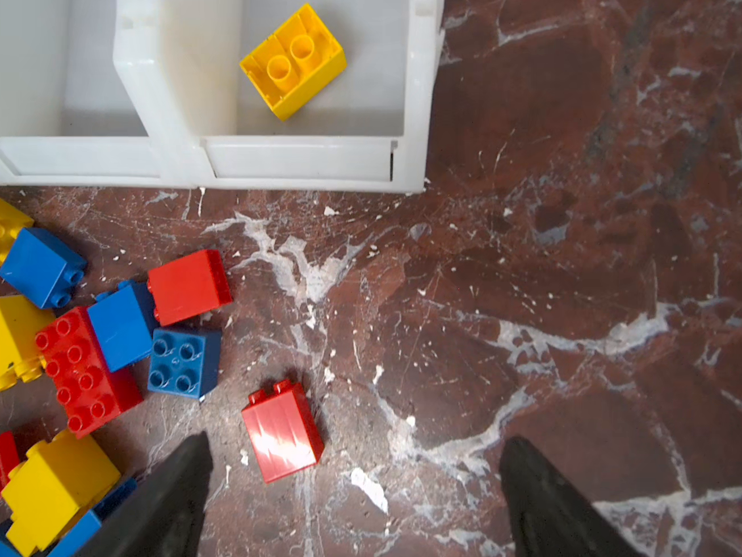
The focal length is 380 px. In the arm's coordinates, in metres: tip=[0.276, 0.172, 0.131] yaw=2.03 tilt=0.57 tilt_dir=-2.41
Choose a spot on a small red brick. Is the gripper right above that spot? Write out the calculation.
Small red brick: pixel (283, 439)
Spot straight below the gripper: (383, 346)
Gap right in the picture ≈ -0.053 m
Gap up in the picture ≈ -0.044 m
Picture right, in the arm's axes = (cos(yaw), sin(yaw)) = (cos(2.03), sin(2.03)) = (-0.443, 0.896)
Picture up, in the arm's axes = (-sin(yaw), cos(yaw)) = (-0.896, -0.443)
Move = gap right * picture right + gap up * picture up = -0.053 * (-0.443, 0.896) + (-0.044) * (-0.896, -0.443) = (0.063, -0.028) m
Goal = tip + move = (0.276, 0.172) + (0.063, -0.028) = (0.339, 0.144) m
Distance to move = sqrt(0.063^2 + (-0.028)^2) = 0.069 m
Lined up (within 0.02 m)? 0.069 >= 0.02, so no
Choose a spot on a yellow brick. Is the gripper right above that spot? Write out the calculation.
Yellow brick: pixel (294, 61)
Spot straight below the gripper: (383, 346)
Gap right in the picture ≈ -0.046 m
Gap up in the picture ≈ 0.146 m
Picture right, in the arm's axes = (cos(yaw), sin(yaw)) = (cos(2.03), sin(2.03)) = (-0.443, 0.896)
Picture up, in the arm's axes = (-sin(yaw), cos(yaw)) = (-0.896, -0.443)
Move = gap right * picture right + gap up * picture up = -0.046 * (-0.443, 0.896) + 0.146 * (-0.896, -0.443) = (-0.110, -0.106) m
Goal = tip + move = (0.276, 0.172) + (-0.110, -0.106) = (0.166, 0.066) m
Distance to move = sqrt((-0.110)^2 + (-0.106)^2) = 0.153 m
Lined up (within 0.02 m)? 0.153 >= 0.02, so no
